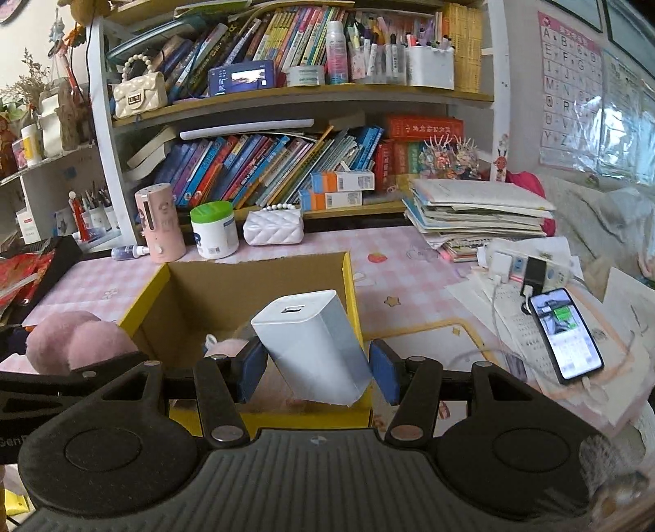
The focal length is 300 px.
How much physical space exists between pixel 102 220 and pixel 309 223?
667mm

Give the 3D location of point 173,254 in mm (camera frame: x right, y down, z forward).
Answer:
(-304, -36, 608)

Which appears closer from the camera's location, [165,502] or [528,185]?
[165,502]

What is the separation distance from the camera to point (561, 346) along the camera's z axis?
299 mm

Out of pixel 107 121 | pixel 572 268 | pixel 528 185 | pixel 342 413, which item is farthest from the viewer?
pixel 528 185

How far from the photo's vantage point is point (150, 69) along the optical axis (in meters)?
0.48

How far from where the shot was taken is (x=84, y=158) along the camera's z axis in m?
0.78

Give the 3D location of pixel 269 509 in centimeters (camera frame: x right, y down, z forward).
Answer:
(-0.7, 3.7, 3.7)

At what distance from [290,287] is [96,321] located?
25.2cm

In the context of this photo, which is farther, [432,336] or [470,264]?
[470,264]

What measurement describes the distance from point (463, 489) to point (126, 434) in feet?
0.22

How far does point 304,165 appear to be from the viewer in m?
0.69

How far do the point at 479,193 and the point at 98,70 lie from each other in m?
0.85

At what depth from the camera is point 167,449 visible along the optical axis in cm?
4.7

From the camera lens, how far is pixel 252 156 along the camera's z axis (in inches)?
26.57

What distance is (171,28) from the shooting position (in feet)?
1.43

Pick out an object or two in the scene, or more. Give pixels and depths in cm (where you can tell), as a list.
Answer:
- box floor (269,395)
- white charger (313,346): 11.6 cm

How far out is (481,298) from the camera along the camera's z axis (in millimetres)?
438
